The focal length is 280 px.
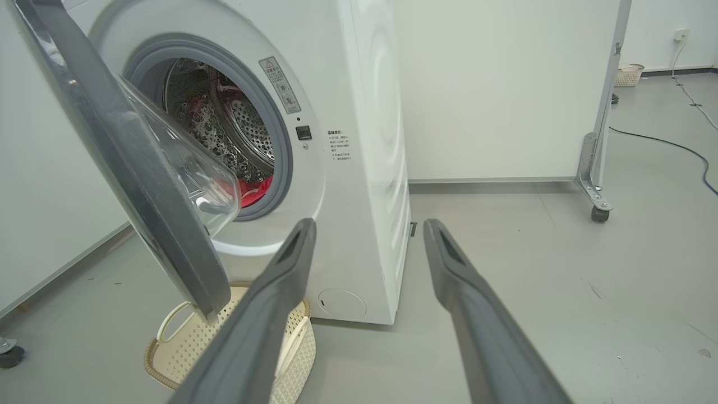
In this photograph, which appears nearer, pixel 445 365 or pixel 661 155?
pixel 445 365

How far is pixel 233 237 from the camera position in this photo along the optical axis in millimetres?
619

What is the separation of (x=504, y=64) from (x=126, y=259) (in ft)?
5.10

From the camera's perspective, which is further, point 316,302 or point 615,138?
point 615,138

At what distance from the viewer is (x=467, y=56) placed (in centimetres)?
83.6

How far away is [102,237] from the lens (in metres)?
1.15

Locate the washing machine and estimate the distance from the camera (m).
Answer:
[369,169], 0.448 m

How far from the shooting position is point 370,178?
17.81 inches

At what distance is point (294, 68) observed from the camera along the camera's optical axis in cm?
37.5

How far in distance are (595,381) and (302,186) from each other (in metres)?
0.66

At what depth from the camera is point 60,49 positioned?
19.8cm

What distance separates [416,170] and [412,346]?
2.245ft

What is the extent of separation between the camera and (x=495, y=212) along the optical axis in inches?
39.98

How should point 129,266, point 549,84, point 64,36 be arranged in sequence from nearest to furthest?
point 64,36
point 549,84
point 129,266

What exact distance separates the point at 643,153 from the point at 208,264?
1749 mm

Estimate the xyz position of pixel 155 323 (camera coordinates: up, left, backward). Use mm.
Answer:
(-296, 596, -810)

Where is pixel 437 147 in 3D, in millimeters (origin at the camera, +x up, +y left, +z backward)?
(276, -287, -1024)

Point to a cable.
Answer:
(706, 169)

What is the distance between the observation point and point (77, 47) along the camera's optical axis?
20.6 centimetres
